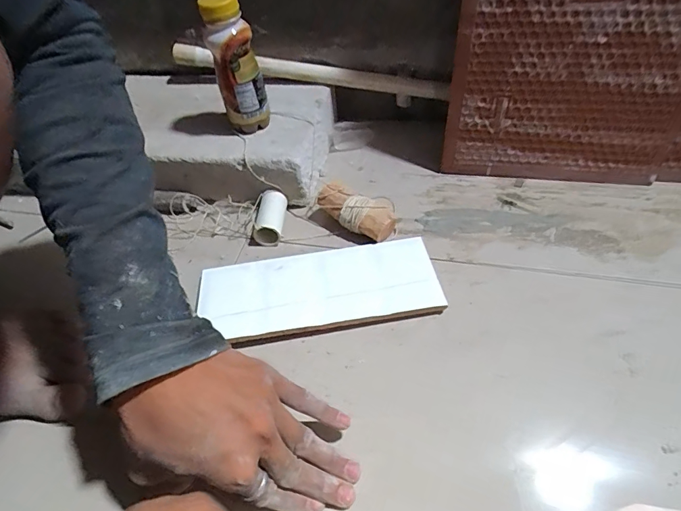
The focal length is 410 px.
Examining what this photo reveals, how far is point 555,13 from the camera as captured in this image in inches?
16.13

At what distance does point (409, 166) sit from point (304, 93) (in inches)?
6.86

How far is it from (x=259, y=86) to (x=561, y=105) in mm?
344

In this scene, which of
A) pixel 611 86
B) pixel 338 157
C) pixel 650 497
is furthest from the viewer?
pixel 338 157

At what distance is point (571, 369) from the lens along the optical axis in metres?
0.368

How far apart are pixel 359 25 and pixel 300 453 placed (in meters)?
0.484

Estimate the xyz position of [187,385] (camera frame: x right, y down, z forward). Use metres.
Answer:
(-0.096, 0.082, 0.259)

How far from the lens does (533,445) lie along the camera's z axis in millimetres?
326

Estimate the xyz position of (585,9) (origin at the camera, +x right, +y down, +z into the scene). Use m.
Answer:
(0.230, -0.231, 0.387)

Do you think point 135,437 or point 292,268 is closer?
point 135,437

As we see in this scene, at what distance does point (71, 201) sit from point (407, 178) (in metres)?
0.399

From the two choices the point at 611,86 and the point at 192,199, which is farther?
the point at 192,199

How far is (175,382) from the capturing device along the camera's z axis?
0.841ft

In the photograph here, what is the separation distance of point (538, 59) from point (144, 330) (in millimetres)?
454

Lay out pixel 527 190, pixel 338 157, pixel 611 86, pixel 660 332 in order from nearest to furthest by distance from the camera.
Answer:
pixel 660 332
pixel 611 86
pixel 527 190
pixel 338 157

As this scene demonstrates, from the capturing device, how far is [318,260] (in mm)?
460

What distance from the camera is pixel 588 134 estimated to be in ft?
1.558

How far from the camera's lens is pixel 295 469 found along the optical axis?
0.291 metres

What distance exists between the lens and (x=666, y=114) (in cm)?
44.0

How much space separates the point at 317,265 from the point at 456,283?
15.1cm

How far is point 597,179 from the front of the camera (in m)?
0.510

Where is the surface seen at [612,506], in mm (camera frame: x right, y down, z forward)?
(197, 182, 298)

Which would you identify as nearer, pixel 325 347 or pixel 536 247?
pixel 325 347
